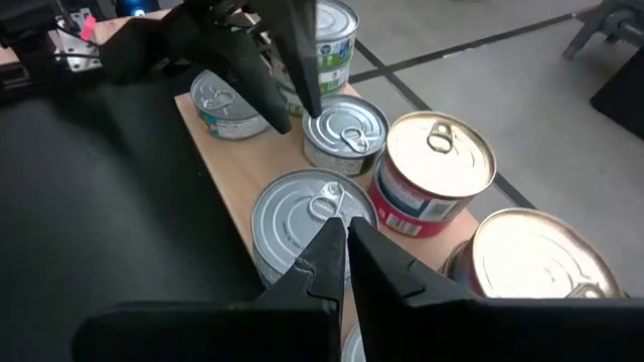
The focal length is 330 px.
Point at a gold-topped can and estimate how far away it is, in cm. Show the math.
Pixel: (437, 171)
Endpoints: (383, 162), (484, 188)
Size in pixels = sqrt((484 - 383)**2 + (188 - 162)**2) = 104 px
Real size ~ 7.7 cm
Distance from the camera = focal length * real size / size in pixels = 330 * 7.7 / 104 = 24.4 cm
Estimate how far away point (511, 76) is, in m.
2.10
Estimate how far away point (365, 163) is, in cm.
30.9
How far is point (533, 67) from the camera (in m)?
2.19
